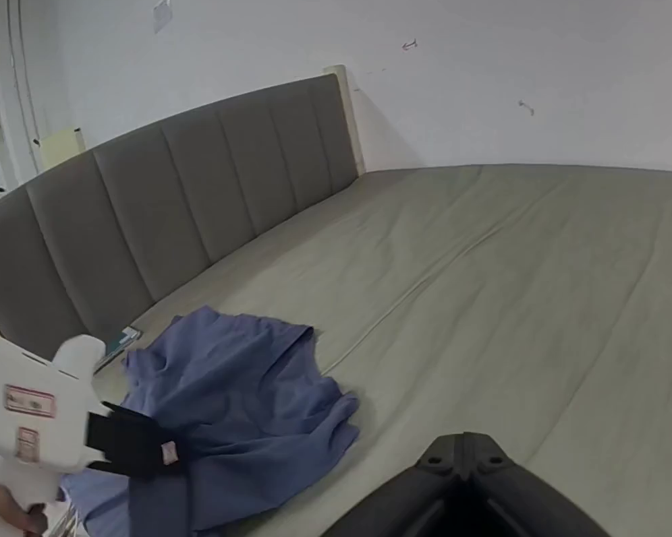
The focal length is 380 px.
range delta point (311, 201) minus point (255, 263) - 0.317 m
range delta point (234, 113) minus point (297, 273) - 0.200 m
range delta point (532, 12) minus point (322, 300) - 0.165 m
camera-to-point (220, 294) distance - 0.733 m
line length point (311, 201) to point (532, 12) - 0.807 m
